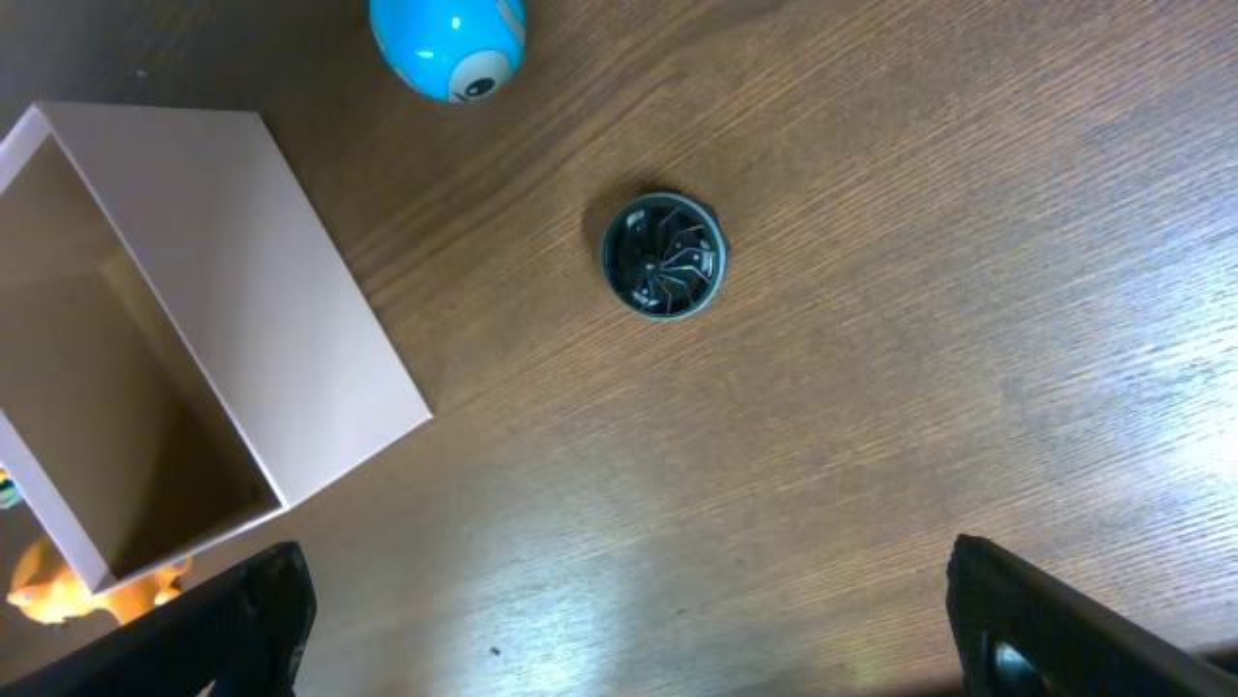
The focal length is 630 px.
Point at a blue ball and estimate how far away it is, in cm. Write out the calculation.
Pixel: (449, 39)
Endpoints: (382, 51), (523, 51)
Size in the image = 523 - 382 = 141 px
Real size ≈ 5.4 cm
Distance = focal length * real size / size in the image = 630 * 5.4 / 141 = 24.1 cm
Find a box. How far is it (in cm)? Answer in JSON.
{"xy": [242, 303], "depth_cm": 27.8}
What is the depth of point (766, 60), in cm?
24.4
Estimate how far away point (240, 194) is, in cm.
30.2
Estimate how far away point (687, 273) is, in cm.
25.5
